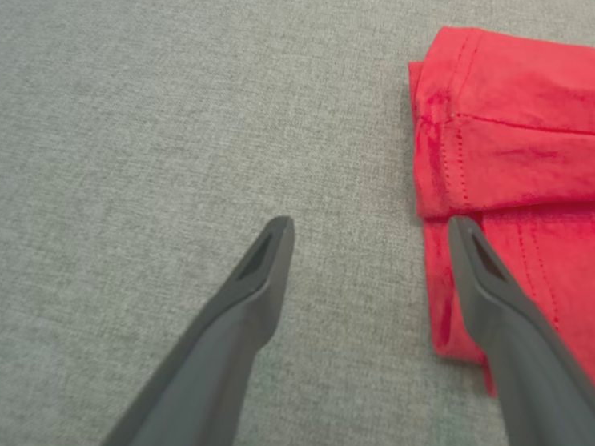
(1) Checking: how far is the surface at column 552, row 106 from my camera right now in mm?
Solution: 115 mm.
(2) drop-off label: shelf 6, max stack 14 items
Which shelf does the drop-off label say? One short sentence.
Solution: The label says shelf 6.
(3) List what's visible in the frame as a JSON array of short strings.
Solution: ["folded red fabric", "grey surface", "two grey gripper fingers"]
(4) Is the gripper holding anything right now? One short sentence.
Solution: No, the fingers are open with nothing gripped between them.
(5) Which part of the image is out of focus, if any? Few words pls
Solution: The gripper fingers, slightly blurry
